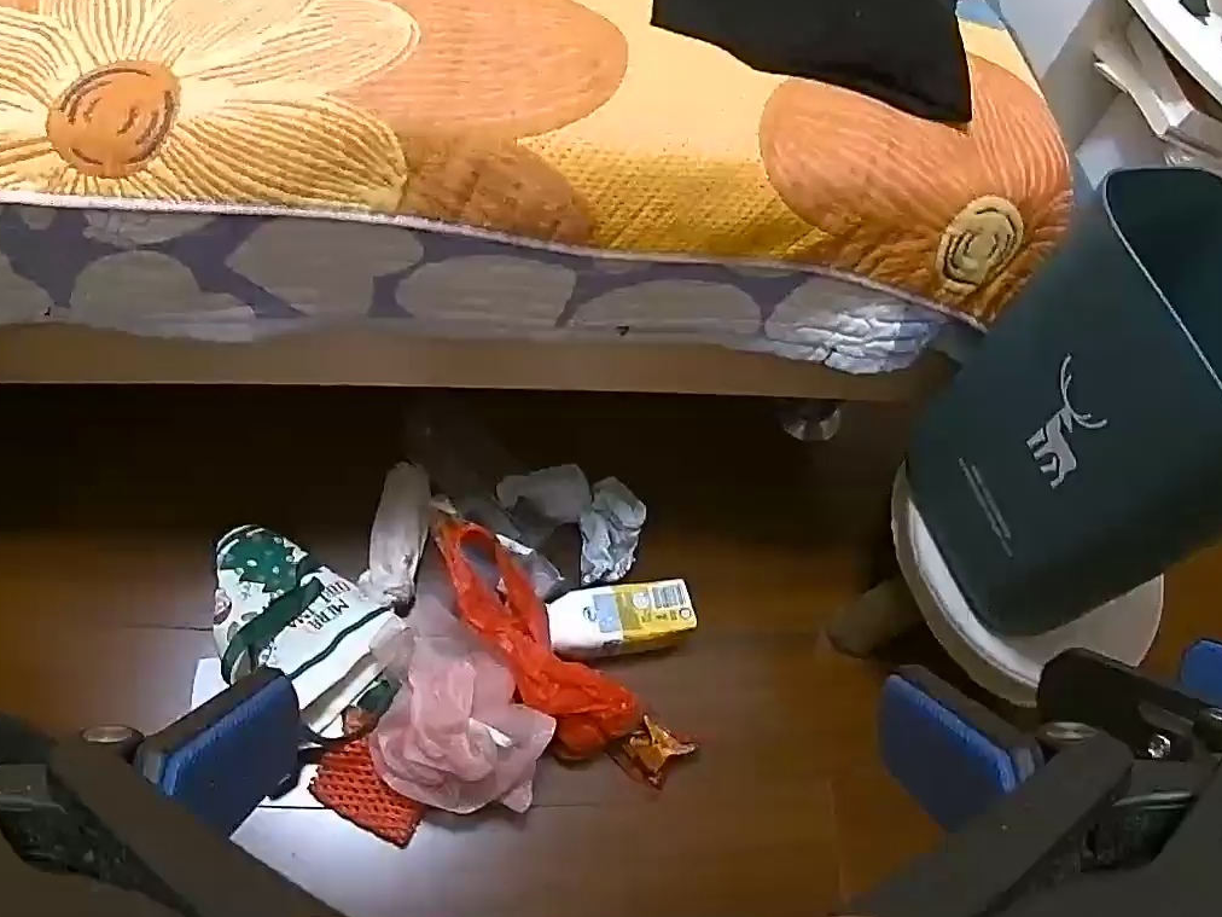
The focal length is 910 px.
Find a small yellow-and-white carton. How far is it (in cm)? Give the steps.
Pixel: (626, 616)
Endpoints: (548, 628), (695, 611)
Size in pixels = √((695 − 548)² + (628 − 611)²) = 148 px
Actual size ≈ 12.0 cm
Depth = focal length × actual size / size in pixels = 910 × 12.0 / 148 = 73.8 cm
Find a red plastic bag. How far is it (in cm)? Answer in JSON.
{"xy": [535, 634], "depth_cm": 68.0}
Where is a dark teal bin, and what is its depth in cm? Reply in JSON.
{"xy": [1133, 429], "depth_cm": 45.5}
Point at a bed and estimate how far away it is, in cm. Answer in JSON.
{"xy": [360, 103], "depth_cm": 45.3}
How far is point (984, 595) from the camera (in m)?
0.618
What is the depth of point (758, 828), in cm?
69.9
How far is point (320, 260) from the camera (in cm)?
49.6
